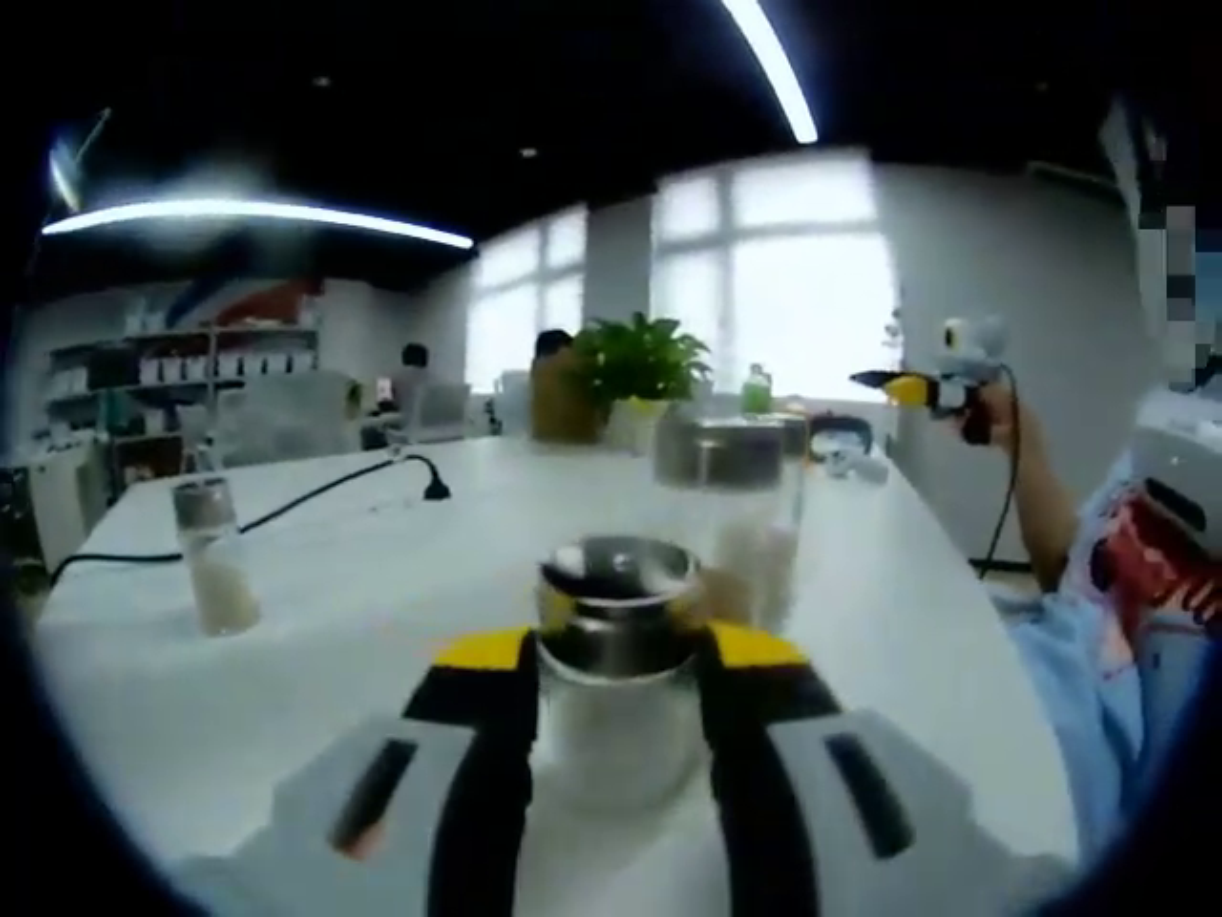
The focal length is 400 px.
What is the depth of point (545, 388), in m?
1.124
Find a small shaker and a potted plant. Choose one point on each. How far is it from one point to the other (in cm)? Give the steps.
Small shaker: pixel (617, 597), depth ≈ 8.3 cm
Potted plant: pixel (638, 363), depth ≈ 97.5 cm
Gap in the image plane ≈ 25.7 cm
Depth gap = 97.5 − 8.3 = 89.2 cm
Straight-line distance = √(gap in the image plane² + depth gap²) = √(25.7² + 89.2²) = 92.8 cm
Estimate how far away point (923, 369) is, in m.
1.821
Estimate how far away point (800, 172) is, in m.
2.025
